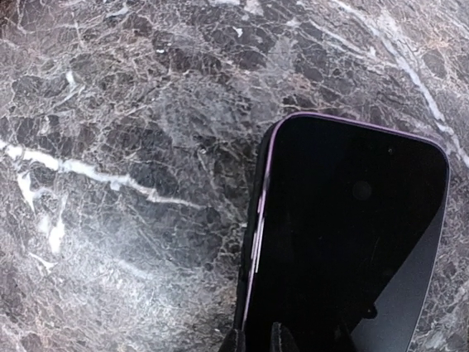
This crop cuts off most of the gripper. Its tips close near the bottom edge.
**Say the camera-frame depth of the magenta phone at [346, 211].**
Approximately 9.1 centimetres.

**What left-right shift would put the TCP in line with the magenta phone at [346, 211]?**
2.9 centimetres right.

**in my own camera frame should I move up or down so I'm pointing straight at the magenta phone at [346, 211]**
Up.

